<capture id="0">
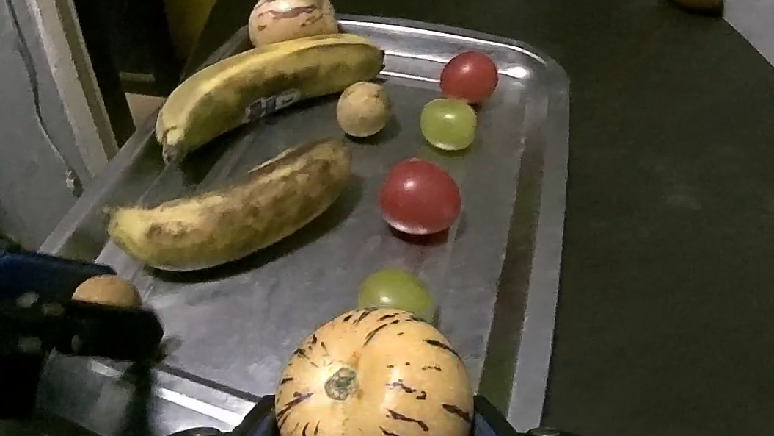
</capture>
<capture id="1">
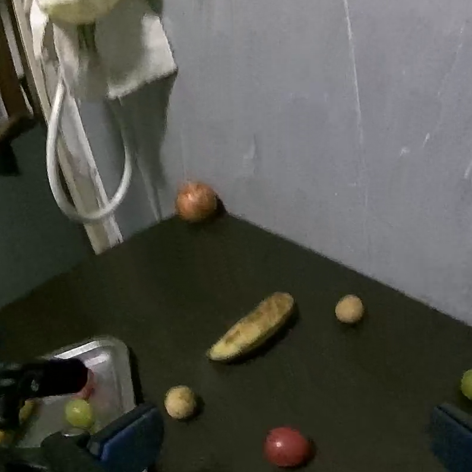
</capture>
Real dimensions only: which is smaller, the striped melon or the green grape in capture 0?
green grape
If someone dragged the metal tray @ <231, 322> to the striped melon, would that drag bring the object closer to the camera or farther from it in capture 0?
closer
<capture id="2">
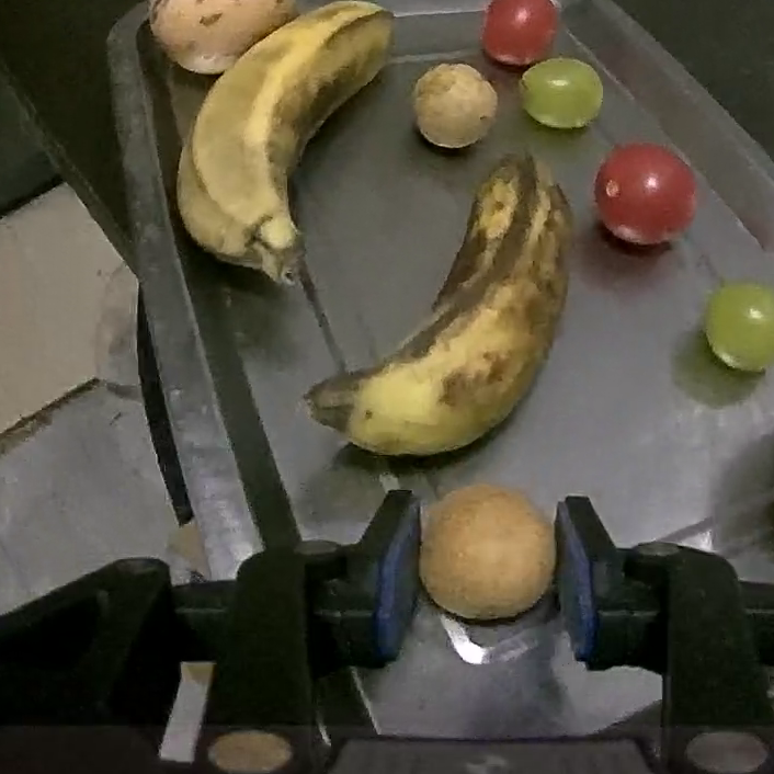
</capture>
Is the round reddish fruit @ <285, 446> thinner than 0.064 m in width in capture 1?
Yes.
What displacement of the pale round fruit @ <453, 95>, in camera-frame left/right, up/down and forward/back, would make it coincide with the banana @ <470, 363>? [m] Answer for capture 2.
right by 0.008, down by 0.079 and back by 0.074
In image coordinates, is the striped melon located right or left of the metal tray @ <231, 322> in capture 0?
right
